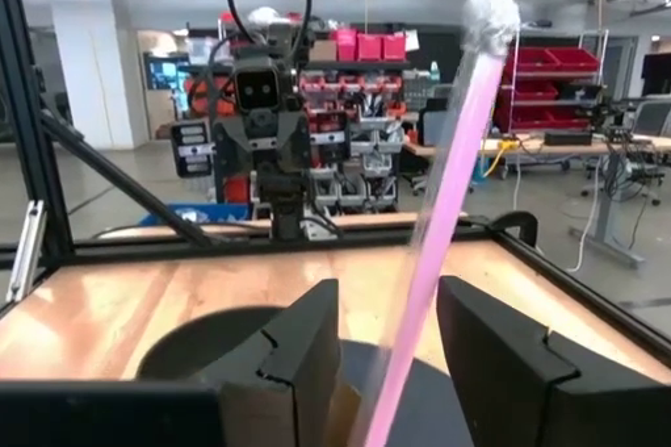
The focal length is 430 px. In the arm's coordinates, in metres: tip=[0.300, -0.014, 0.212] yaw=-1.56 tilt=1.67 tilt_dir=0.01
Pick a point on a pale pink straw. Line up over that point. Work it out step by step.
Pale pink straw: at (441, 232)
Where the gripper would land: below the picture
Offset right in the picture ≈ 0.011 m
Offset up in the picture ≈ -0.009 m (measured parallel to the ground, though from here the point appears above the landing spot)
Picture right, in the arm's axes = (cos(yaw), sin(yaw)) = (cos(-1.56), sin(-1.56)) = (0.011, -1.000)
Picture up, in the arm's axes = (-sin(yaw), cos(yaw)) = (1.000, 0.011)
Move = offset right * picture right + offset up * picture up = 0.011 * (0.011, -1.000) + (-0.009) * (1.000, 0.011) = (-0.009, -0.011) m
Target = tip + move = (0.300, -0.014) + (-0.009, -0.011) = (0.291, -0.025) m
Distance to move = sqrt((-0.009)^2 + (-0.011)^2) = 0.014 m
Lined up before moving (within 0.02 m)? 0.014 < 0.02, so yes
